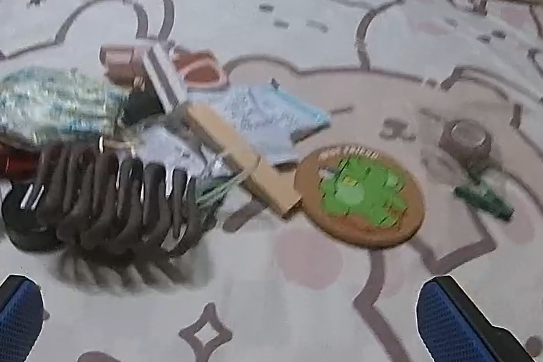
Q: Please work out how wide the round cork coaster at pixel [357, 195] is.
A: 97mm
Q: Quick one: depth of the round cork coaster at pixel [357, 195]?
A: 299mm
